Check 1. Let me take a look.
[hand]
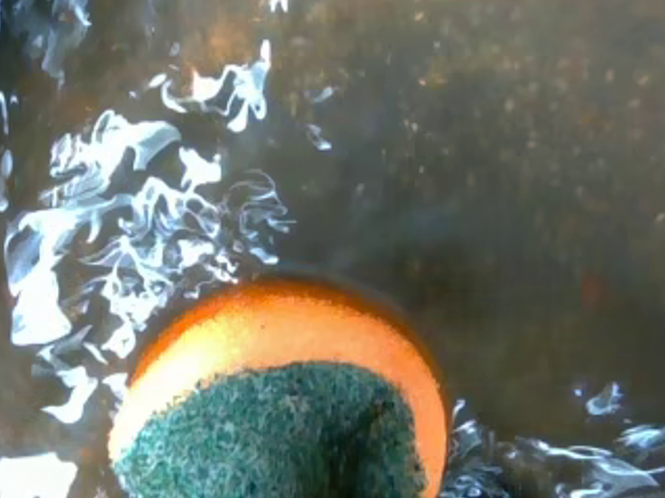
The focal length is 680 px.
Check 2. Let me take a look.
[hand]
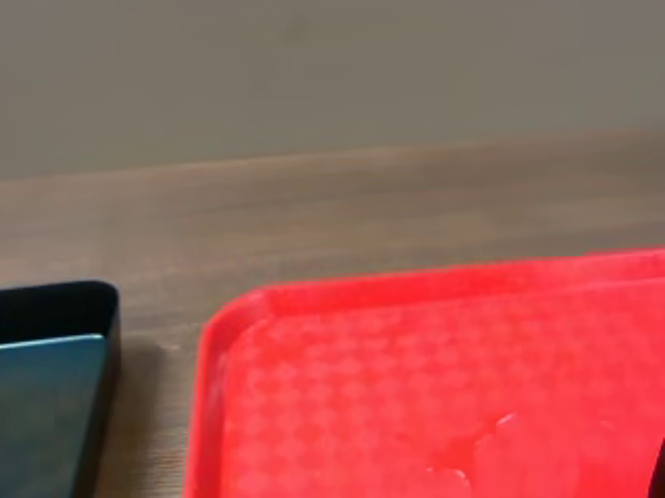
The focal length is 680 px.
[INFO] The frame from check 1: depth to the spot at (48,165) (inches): 3.7
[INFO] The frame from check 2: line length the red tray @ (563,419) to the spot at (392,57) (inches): 14.1
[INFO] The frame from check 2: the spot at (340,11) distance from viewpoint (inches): 21.8
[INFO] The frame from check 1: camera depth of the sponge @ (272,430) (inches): 3.2
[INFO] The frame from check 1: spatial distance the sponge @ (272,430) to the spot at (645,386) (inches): 2.2
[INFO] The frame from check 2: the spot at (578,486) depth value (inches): 11.5
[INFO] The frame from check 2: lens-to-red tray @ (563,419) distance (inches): 12.7
